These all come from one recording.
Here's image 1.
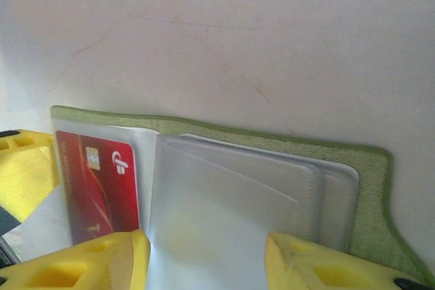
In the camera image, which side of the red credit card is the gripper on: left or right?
right
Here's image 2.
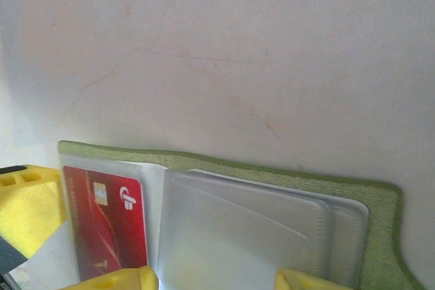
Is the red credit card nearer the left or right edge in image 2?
left
